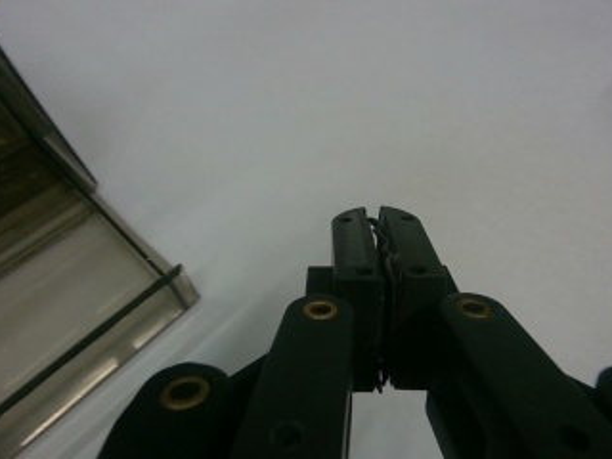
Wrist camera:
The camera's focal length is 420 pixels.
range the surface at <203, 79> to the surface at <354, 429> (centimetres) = 19.8
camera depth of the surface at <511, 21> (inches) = 10.5
